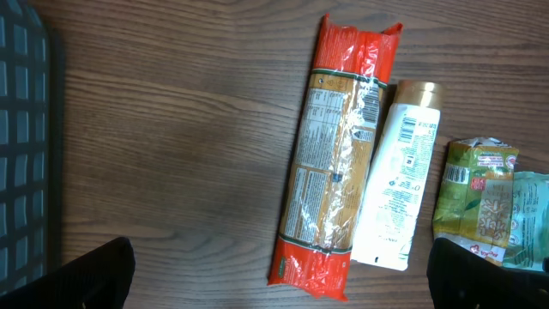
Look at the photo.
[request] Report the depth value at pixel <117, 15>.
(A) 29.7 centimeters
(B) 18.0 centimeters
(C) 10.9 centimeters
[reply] A
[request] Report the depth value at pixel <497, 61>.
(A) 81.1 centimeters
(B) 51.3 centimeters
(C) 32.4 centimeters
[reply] C
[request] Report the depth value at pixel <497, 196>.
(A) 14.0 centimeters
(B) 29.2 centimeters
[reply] B
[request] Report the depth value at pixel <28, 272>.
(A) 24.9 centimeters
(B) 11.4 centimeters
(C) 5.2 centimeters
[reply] A
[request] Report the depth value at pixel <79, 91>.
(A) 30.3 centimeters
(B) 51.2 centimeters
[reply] A
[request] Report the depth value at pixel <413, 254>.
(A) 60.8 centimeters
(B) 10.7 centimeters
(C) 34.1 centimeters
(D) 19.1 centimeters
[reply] C
